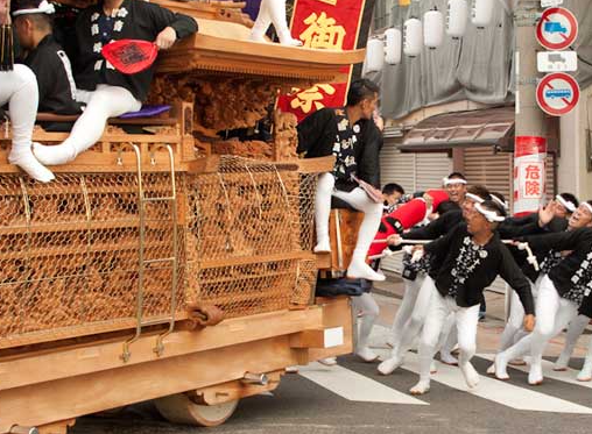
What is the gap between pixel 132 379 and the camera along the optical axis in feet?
22.3

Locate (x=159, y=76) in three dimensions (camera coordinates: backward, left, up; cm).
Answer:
(-739, 95, 98)

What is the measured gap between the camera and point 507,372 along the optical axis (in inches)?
391

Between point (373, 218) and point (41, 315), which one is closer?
point (41, 315)

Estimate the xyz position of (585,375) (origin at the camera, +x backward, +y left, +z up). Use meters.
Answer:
(-9.44, -2.63, -1.44)

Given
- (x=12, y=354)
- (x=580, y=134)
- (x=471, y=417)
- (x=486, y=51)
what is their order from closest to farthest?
(x=12, y=354)
(x=471, y=417)
(x=580, y=134)
(x=486, y=51)

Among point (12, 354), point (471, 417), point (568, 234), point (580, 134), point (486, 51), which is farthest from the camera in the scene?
point (486, 51)

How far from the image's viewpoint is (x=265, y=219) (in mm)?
7610

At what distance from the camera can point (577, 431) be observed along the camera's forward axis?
7318 mm

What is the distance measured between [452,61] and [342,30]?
6.95 meters

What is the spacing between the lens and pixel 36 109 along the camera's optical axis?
6053mm

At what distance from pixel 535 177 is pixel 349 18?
282cm

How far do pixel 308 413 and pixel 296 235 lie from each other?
1.36 metres

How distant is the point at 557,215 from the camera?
1069 cm

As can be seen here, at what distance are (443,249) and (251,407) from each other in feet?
7.45

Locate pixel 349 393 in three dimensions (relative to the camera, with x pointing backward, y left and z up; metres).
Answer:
(-8.77, -0.44, -1.47)

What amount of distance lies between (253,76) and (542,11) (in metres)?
5.52

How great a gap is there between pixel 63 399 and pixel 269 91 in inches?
116

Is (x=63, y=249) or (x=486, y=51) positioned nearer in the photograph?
(x=63, y=249)

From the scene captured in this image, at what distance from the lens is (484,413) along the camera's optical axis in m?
7.95

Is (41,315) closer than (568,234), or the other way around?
(41,315)

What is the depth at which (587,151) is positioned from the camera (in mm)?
14340

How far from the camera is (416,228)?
34.7ft
